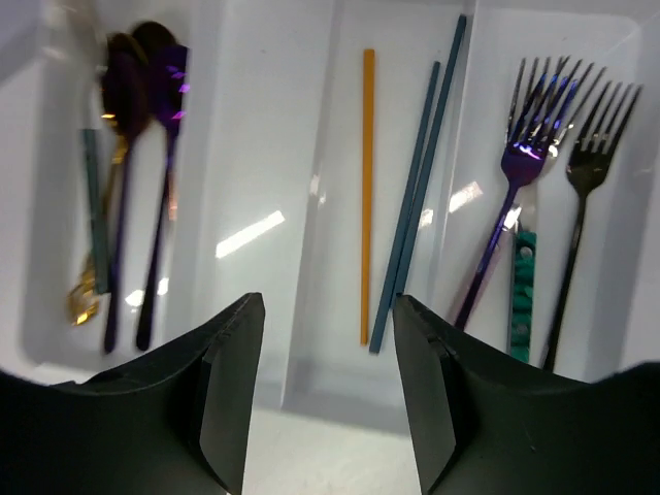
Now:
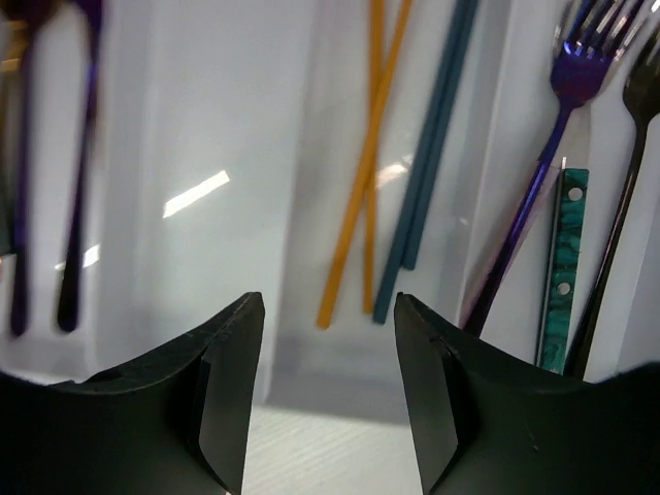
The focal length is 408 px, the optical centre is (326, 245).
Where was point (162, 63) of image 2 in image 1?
[216, 159]
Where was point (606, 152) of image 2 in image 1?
[554, 218]
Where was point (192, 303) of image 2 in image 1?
hidden
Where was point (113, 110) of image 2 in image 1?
[182, 192]
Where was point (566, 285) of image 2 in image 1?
[524, 326]
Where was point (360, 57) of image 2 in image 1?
[356, 151]
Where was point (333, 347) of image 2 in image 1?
[338, 370]
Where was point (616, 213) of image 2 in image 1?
[565, 268]
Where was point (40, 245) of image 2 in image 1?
[127, 287]
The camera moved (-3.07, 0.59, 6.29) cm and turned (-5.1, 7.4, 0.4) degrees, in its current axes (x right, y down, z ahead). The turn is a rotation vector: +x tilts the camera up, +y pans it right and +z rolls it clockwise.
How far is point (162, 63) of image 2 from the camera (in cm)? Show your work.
In image 1: (216, 159)
Lens distortion: small
With the camera's turn undone = (216, 159) rotated by (5.1, -7.4, -0.4) degrees = (153, 116)
Parallax in y = 116 - 63 = 53 px
Pixels from centre = 116 - 245 = -129 px
Depth = (focal length × move down - pixels from centre × move ahead) / parallax = (408 × 0.59 - (-129) × 6.29) / 53 = (240.72 - (-811.41)) / 53 = 1052.13 / 53 = 19.9 cm
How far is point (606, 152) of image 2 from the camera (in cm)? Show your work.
In image 1: (554, 218)
Lens distortion: small
With the camera's turn undone = (554, 218) rotated by (5.1, -7.4, -0.4) degrees = (491, 183)
Parallax in x = 491 - 606 = -115 px
Pixels from centre = 491 - 326 = 165 px
Depth = (focal length × move right - pixels from centre × move ahead) / parallax = (408 × (-3.07) - 165 × 6.29) / (-115) = (-1252.56 - 1037.85) / (-115) = -2290.41 / (-115) = 19.9 cm
